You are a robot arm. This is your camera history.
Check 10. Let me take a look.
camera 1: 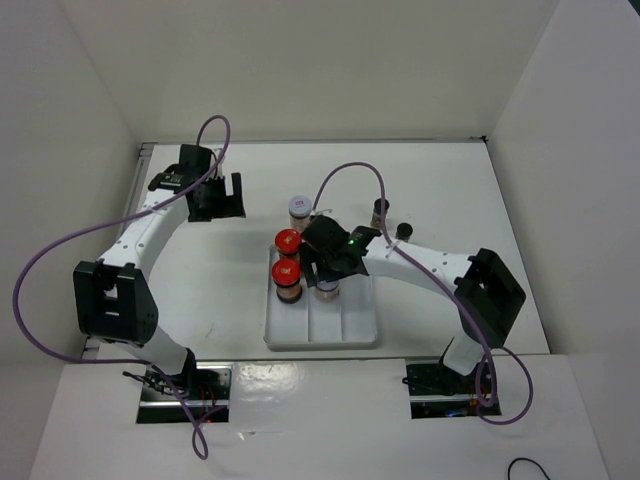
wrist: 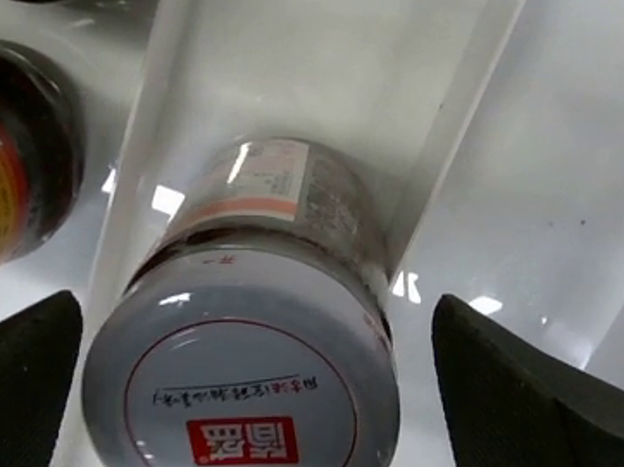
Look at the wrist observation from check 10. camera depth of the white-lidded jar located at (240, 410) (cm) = 12.5
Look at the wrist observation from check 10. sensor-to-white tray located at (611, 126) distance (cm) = 19.6
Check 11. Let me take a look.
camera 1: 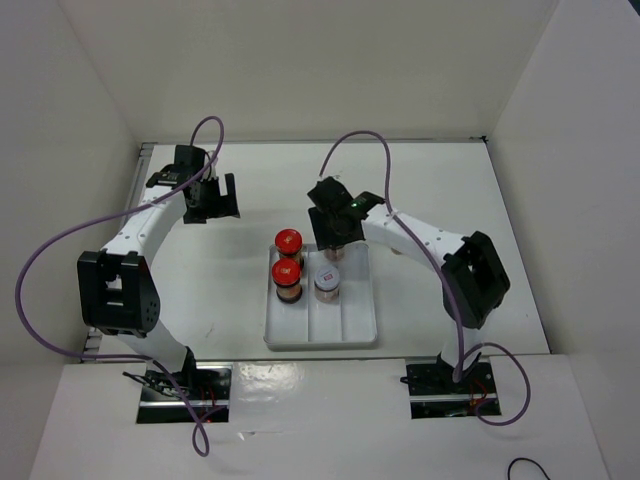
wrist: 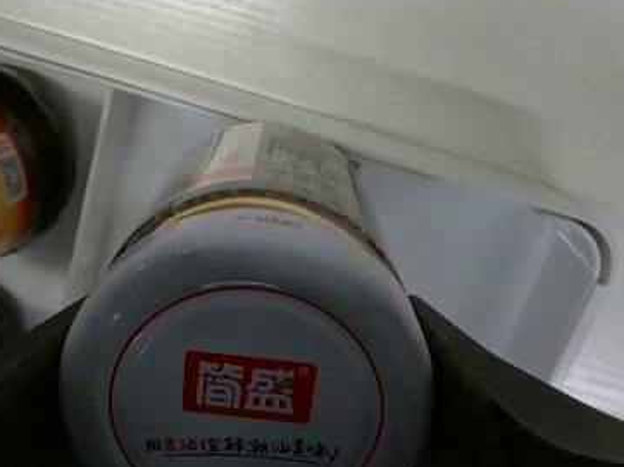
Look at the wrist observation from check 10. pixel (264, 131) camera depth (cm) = 20.2
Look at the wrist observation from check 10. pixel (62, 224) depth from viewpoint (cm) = 21.8
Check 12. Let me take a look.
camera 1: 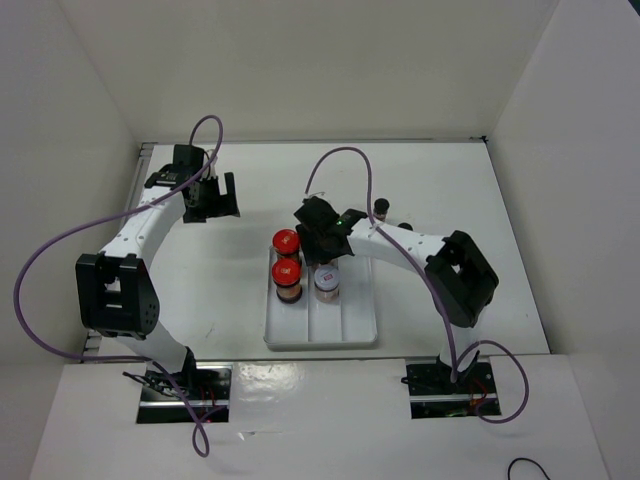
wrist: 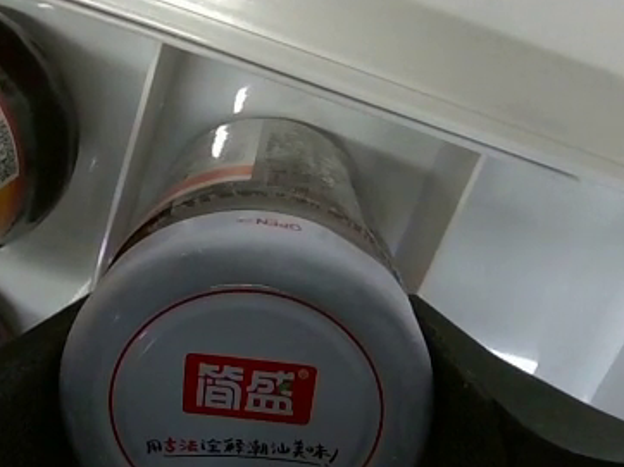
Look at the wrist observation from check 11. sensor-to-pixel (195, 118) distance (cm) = 23.3
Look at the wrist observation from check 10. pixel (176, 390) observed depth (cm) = 12.4
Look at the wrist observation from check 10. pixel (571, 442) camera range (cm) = 8.0
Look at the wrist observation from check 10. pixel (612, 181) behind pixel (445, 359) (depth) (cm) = 6.3
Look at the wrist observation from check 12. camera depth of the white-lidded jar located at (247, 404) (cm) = 10.3
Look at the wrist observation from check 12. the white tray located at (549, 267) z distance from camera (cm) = 20.7
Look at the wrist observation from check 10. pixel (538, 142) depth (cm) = 19.9
